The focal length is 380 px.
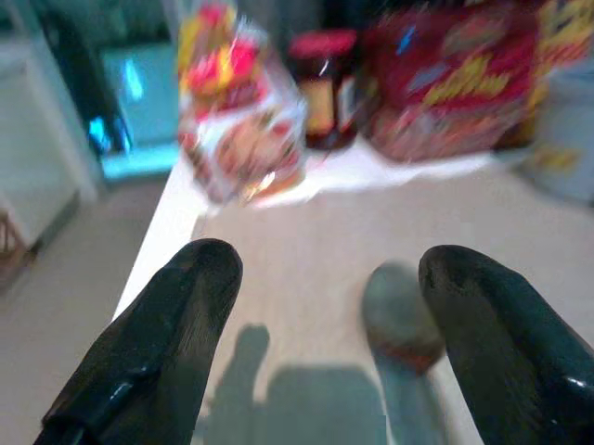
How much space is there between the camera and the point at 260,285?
0.746ft

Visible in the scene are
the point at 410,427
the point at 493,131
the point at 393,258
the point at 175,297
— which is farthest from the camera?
the point at 493,131

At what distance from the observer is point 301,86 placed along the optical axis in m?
0.357

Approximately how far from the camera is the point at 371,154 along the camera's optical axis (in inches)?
14.56

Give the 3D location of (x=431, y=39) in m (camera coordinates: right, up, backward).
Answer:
(0.103, 0.143, -0.291)

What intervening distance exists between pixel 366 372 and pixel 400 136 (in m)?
0.223

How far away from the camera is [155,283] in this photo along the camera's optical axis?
0.239 feet

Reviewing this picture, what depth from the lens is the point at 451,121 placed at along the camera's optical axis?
323mm

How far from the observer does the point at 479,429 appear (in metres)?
0.076

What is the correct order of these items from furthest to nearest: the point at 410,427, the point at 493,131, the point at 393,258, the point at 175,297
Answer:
the point at 493,131 → the point at 393,258 → the point at 410,427 → the point at 175,297

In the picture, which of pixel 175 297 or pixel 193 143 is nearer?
pixel 175 297

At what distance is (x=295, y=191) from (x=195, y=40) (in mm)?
140

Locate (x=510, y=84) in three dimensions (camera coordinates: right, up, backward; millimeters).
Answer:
(176, 116, -311)

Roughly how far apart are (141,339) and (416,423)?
13.0 centimetres

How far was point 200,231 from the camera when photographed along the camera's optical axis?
285 mm

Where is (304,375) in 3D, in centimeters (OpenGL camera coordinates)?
(0.3, -7.0, -17.3)

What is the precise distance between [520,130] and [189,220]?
0.296 meters

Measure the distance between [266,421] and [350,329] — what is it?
59 millimetres

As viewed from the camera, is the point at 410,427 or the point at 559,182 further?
the point at 559,182

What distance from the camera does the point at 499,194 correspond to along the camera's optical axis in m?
0.284

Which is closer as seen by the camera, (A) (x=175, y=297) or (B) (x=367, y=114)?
(A) (x=175, y=297)

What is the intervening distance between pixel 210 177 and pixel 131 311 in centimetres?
24.1

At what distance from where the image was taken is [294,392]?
0.547 ft
